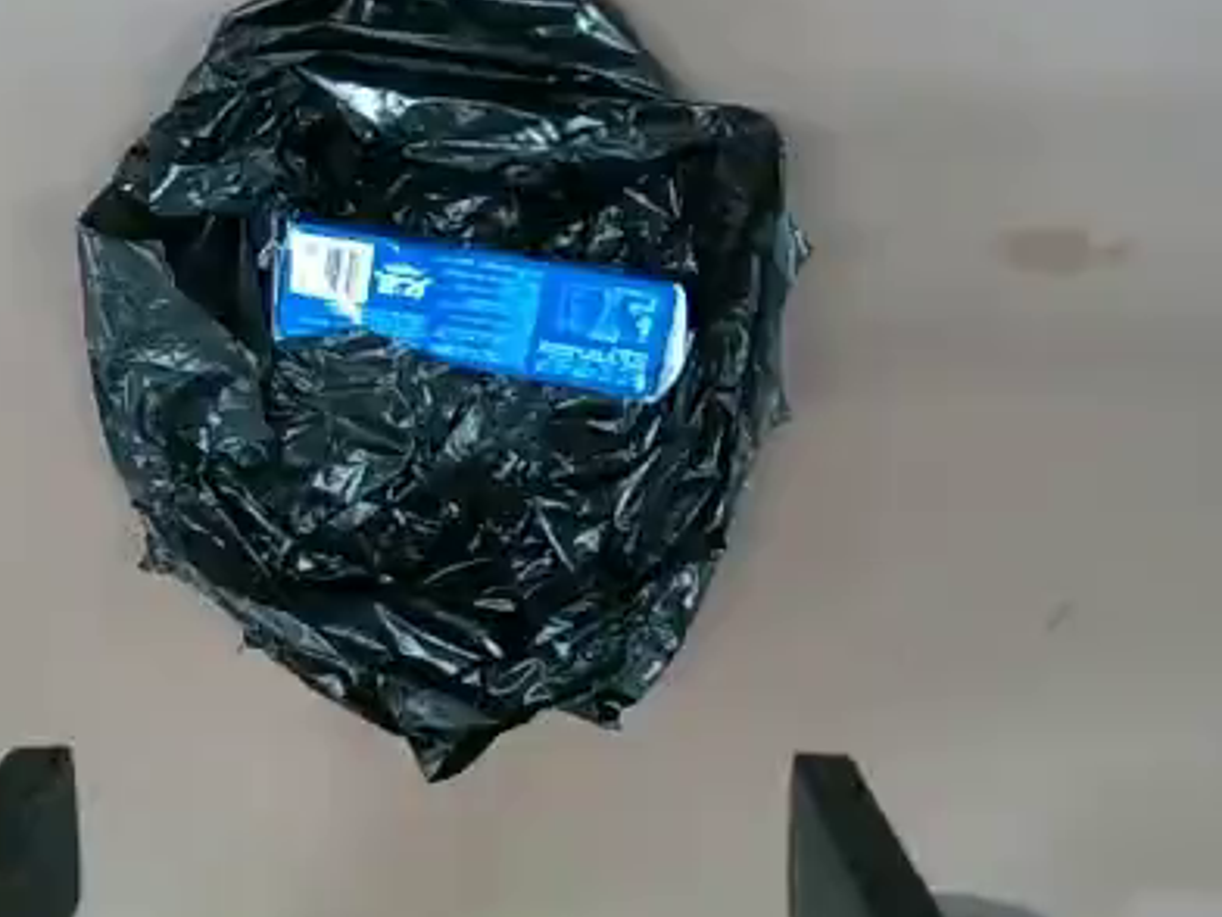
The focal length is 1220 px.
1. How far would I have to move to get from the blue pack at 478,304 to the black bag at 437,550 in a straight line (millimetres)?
156
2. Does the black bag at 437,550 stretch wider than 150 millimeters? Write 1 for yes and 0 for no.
1
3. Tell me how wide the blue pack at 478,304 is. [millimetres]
54
